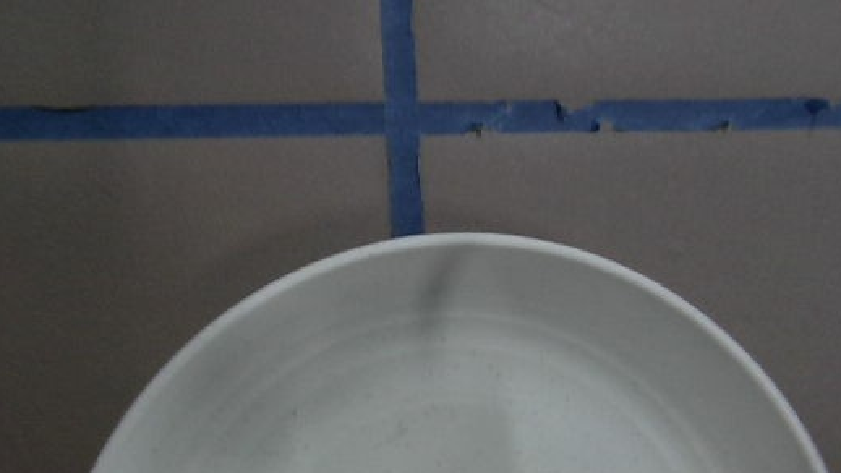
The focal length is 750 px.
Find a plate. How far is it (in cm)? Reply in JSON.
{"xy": [508, 397], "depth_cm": 20.9}
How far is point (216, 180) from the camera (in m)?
0.215
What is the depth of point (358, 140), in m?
0.221
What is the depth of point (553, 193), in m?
0.224
